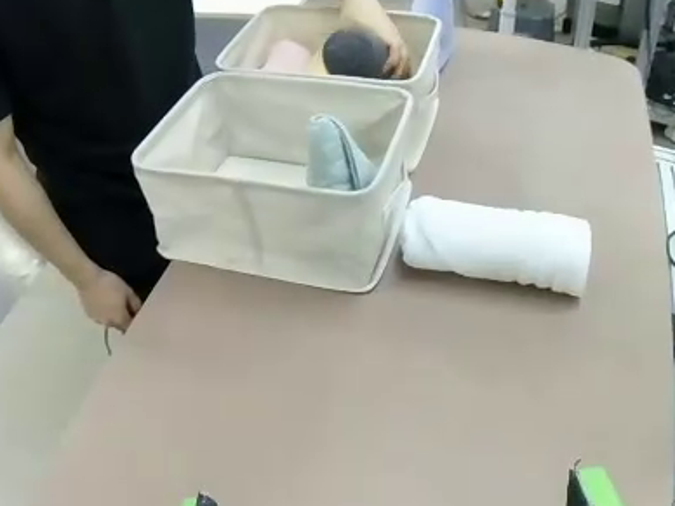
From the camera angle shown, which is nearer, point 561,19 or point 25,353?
point 25,353

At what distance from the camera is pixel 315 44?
0.986 metres

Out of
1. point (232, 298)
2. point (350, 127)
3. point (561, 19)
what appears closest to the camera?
point (232, 298)

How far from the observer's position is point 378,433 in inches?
22.75

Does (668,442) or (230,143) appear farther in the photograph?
(230,143)

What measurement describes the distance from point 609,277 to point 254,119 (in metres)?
0.503

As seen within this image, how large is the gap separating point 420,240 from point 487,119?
0.363 metres

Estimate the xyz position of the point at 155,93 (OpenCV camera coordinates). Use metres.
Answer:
(-0.255, -0.231, 0.854)

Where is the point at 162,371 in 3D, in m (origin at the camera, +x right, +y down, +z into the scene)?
(-0.183, 0.122, 0.634)

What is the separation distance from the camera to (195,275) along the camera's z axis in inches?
28.69

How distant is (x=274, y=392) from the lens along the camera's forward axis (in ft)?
2.014

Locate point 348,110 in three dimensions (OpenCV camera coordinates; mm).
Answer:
(15, -182, 792)

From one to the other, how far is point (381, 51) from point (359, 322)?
385 millimetres

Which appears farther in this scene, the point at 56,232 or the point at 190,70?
the point at 190,70

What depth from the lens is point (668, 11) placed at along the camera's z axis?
8.003 feet

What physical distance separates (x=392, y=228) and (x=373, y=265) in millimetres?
73

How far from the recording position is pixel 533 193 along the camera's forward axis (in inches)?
32.43

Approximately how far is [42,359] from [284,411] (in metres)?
1.421

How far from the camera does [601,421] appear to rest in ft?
1.889

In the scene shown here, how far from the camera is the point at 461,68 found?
1.070 metres

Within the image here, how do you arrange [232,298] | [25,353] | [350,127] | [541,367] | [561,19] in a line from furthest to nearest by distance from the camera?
[561,19] > [25,353] > [350,127] > [232,298] > [541,367]

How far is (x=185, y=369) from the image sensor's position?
63.4 cm

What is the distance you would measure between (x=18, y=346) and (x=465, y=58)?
5.011 feet
